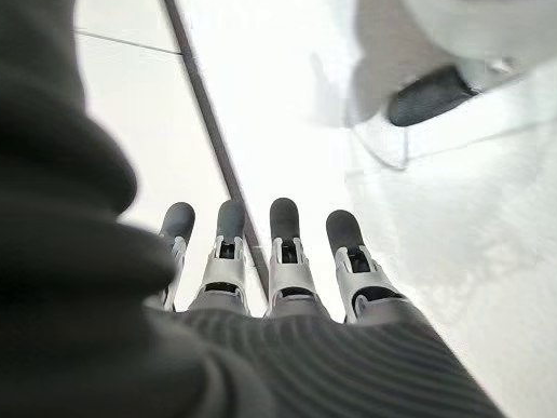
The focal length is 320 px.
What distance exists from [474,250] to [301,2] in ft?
1.50

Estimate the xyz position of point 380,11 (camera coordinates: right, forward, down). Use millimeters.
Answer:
(141, 488, -280)

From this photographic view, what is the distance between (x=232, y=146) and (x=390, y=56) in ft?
0.93

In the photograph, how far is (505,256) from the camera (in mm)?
510

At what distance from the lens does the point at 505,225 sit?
501mm

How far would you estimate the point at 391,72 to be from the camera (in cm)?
50.1

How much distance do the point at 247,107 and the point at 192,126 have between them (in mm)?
112

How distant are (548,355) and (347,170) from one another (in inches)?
16.02

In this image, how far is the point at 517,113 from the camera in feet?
1.54

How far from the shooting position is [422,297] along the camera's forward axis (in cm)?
56.0

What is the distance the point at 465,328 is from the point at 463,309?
3.4cm

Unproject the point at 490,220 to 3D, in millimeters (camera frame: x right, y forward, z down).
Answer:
(301, 506, 18)

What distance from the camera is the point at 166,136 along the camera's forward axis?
45.9cm

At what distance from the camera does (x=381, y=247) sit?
22.16 inches

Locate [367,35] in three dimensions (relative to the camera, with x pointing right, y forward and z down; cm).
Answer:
(12.6, 49.8, -25.2)

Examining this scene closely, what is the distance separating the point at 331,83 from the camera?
0.53 meters

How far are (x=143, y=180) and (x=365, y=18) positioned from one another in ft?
1.29

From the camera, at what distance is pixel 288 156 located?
0.58 metres
